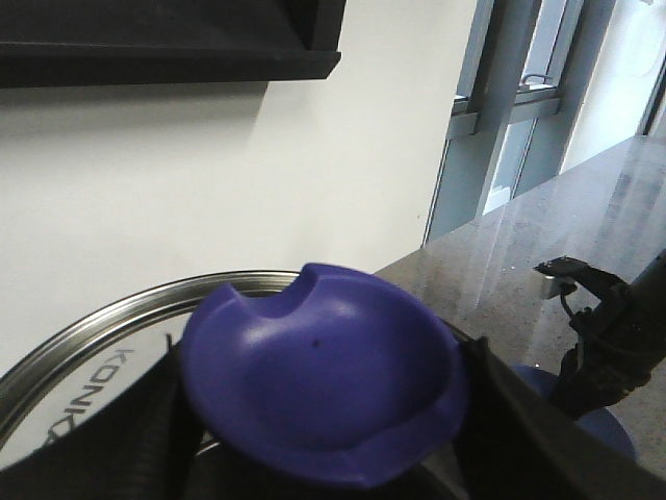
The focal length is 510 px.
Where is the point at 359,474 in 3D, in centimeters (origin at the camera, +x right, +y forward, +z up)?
(0.5, 9.0, -4.3)

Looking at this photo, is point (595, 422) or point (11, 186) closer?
point (11, 186)

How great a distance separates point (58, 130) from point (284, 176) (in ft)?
0.767

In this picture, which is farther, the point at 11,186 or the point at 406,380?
the point at 11,186

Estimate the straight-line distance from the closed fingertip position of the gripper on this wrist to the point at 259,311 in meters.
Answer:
0.022

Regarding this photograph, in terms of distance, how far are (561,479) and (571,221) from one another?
110.9 centimetres

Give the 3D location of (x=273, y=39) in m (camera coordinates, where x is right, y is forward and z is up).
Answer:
(-0.044, 0.378, 0.139)

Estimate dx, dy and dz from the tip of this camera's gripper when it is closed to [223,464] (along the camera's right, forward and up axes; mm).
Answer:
(-25, 5, -22)

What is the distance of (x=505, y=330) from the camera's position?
0.677m

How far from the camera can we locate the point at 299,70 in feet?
1.318

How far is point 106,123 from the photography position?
1.200 feet

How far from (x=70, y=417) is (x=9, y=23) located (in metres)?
0.200

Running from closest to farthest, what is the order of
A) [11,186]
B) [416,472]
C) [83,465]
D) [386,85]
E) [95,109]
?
[83,465], [416,472], [11,186], [95,109], [386,85]

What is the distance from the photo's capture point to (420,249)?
85.7 centimetres

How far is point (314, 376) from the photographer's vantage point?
112 millimetres

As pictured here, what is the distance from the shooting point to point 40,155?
339 millimetres

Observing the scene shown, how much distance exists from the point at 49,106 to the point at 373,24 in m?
0.345

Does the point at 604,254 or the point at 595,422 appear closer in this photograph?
the point at 595,422

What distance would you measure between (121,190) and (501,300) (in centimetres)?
55.0

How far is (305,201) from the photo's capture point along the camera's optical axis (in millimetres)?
578

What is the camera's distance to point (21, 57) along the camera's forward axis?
0.820 ft

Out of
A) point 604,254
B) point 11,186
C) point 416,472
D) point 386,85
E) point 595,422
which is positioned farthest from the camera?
point 604,254

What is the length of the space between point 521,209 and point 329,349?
41.91 inches

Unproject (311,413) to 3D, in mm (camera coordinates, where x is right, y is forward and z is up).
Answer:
(-4, 105, -37)

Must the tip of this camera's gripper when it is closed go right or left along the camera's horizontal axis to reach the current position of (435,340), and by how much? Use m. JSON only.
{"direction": "right", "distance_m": 0.024}

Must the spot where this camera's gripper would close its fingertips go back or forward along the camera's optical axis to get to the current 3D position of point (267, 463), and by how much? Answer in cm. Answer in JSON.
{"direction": "back", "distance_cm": 2.7}

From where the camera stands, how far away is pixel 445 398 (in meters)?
0.105
